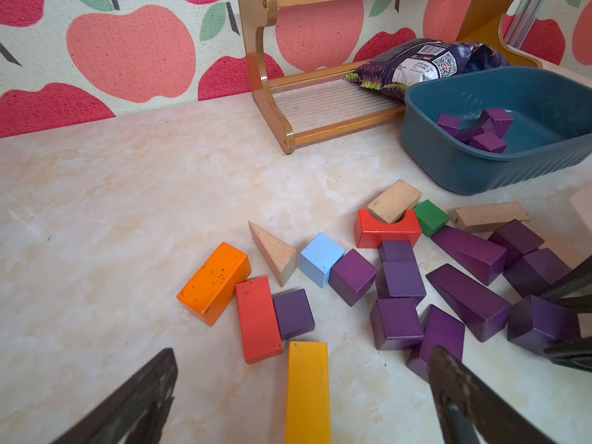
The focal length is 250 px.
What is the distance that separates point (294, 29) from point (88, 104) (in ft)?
1.292

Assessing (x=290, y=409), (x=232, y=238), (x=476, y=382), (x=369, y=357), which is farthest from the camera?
(x=232, y=238)

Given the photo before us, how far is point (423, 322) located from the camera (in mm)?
212

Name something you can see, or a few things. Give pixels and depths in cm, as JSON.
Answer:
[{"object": "yellow block", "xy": [308, 392], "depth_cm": 17.3}, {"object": "bin", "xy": [485, 168], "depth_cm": 25.7}]

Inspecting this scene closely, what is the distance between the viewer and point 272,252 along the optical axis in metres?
0.225

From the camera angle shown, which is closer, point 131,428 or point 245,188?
point 131,428

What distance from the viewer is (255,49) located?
1.119 ft

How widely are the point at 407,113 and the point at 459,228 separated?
152mm

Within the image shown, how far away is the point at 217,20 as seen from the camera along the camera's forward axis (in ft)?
1.381

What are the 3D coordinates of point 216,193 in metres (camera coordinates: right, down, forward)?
(-0.100, -0.034, 0.313)

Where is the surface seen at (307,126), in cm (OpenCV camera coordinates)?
(1.8, -14.1, 38.9)

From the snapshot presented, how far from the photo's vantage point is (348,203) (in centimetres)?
29.8

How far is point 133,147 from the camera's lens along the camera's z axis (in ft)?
1.227

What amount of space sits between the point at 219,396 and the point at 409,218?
21.9 centimetres

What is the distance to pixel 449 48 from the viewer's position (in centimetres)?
36.1

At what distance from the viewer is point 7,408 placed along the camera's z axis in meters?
0.186

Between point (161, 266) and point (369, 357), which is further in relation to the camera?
point (161, 266)

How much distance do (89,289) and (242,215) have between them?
15.8cm
